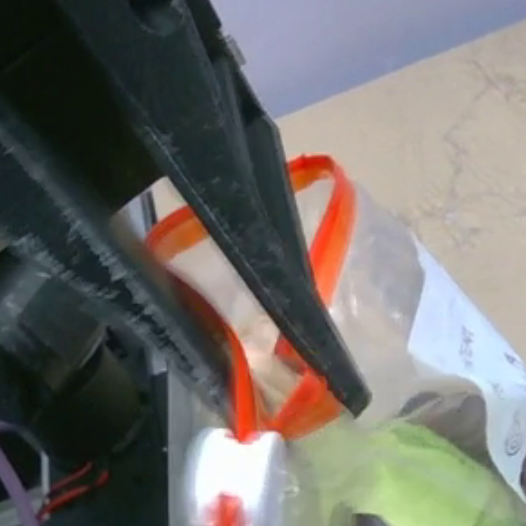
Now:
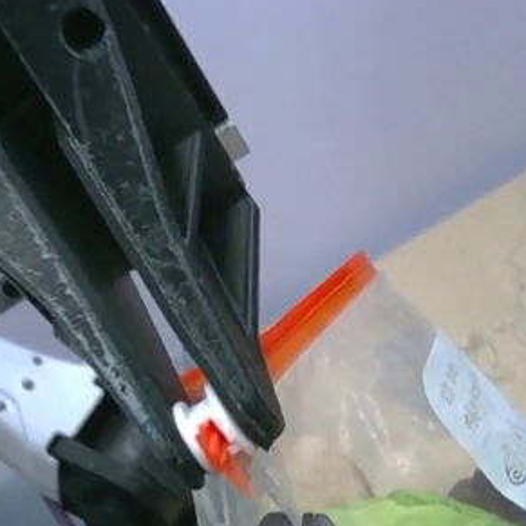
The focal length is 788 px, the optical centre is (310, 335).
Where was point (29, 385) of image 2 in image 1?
out of view
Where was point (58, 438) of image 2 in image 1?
out of view
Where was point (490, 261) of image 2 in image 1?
[429, 133]
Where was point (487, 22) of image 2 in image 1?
out of view
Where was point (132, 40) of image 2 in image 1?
moved
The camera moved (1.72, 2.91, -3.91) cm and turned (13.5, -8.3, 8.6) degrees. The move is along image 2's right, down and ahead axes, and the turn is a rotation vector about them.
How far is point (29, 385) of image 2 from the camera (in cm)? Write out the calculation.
In image 1: out of view, so can't triangulate
Depth ≈ 42.6 cm
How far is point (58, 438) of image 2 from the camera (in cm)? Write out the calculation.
In image 1: out of view, so can't triangulate
Depth ≈ 41.2 cm
